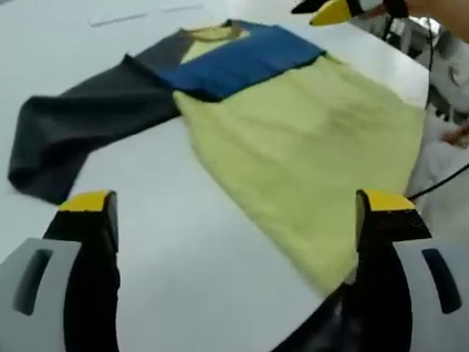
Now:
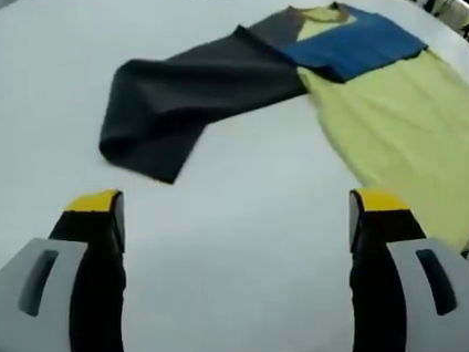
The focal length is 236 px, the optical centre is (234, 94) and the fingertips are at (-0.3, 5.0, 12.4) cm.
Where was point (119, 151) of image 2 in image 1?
[22, 181]
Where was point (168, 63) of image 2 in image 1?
[61, 97]
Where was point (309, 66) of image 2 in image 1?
[183, 89]
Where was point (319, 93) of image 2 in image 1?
[190, 114]
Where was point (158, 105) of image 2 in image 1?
[50, 138]
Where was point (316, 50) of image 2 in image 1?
[196, 71]
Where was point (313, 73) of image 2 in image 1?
[187, 95]
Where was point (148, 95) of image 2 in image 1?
[44, 129]
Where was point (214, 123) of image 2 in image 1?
[96, 150]
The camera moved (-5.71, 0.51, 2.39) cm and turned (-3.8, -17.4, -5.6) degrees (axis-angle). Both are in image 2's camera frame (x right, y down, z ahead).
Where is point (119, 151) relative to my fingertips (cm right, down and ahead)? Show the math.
Match in image 1: (22, 181)
Lens distortion: too large to triangulate
Depth by eye ~ 17.8 cm
Right of the camera ~ -9.7 cm
Down from the camera ~ 4.8 cm
Offset = (right, down, depth) - fingertips = (-9.7, 4.8, 17.8) - (-0.3, 5.0, 12.4) = (-9.4, -0.2, 5.4) cm
If I closed now, would that point be between the fingertips? no
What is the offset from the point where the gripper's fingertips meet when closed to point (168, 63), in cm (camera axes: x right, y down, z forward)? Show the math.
Match in image 1: (61, 97)
Lens distortion: too large to triangulate
Depth by eye ~ 26.0 cm
Right of the camera ~ -7.5 cm
Down from the camera ~ -3.5 cm
Offset = (right, down, depth) - fingertips = (-7.5, -3.5, 26.0) - (-0.3, 5.0, 12.4) = (-7.2, -8.5, 13.6) cm
If I closed now, would that point be between the fingertips? no
